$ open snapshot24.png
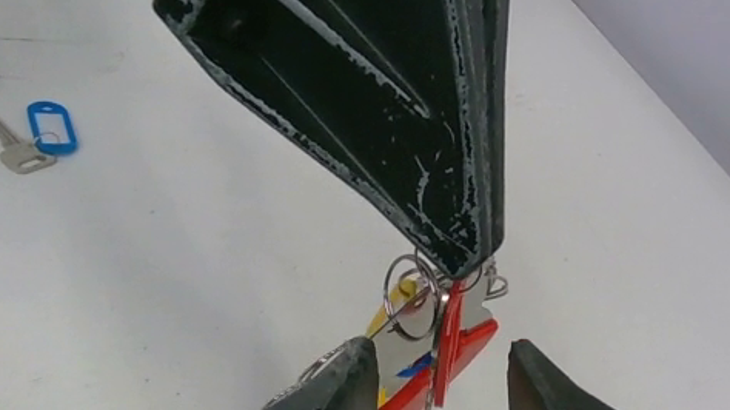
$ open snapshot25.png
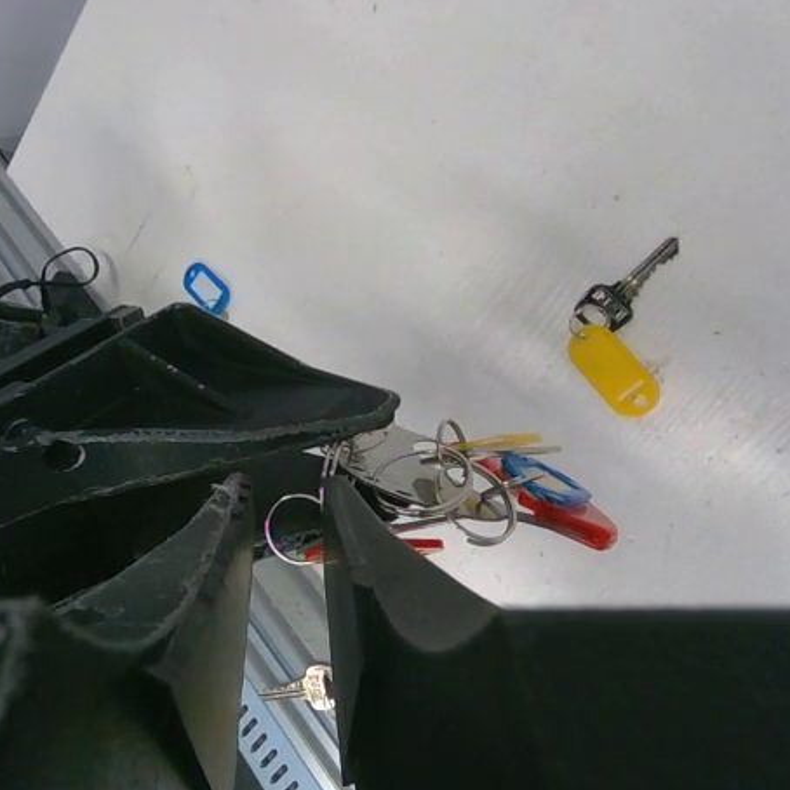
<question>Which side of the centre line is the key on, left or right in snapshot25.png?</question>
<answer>right</answer>
